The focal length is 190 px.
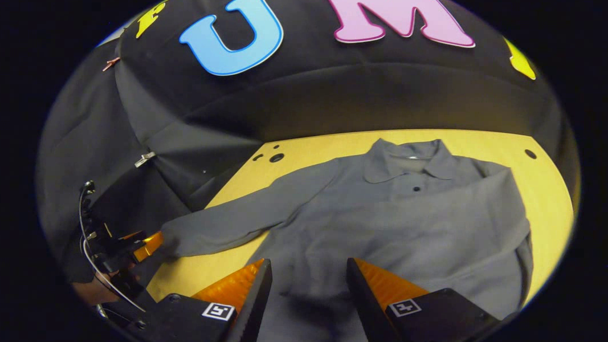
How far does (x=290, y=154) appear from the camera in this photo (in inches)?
23.16

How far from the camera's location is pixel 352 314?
147 mm

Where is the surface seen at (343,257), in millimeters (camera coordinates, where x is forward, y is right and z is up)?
(235, 59, -143)

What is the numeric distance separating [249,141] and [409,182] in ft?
1.852

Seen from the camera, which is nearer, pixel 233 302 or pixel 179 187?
pixel 233 302

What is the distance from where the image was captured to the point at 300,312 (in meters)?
0.168

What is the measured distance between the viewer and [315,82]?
0.437 meters

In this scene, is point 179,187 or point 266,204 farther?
point 179,187

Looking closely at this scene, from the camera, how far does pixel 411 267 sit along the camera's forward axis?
0.603 feet

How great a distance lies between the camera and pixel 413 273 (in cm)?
17.5

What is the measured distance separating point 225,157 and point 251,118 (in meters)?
0.244

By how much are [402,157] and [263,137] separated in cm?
46.9

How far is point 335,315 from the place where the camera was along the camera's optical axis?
15.3 centimetres

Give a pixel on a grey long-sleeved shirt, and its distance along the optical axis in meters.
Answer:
[415,220], 0.241 meters

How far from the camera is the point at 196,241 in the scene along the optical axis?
352 millimetres

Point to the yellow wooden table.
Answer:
[506,143]

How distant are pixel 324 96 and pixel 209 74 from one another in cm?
35.4

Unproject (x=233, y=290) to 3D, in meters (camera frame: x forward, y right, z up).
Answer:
(0.084, -0.044, -0.083)

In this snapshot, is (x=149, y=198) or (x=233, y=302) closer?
(x=233, y=302)
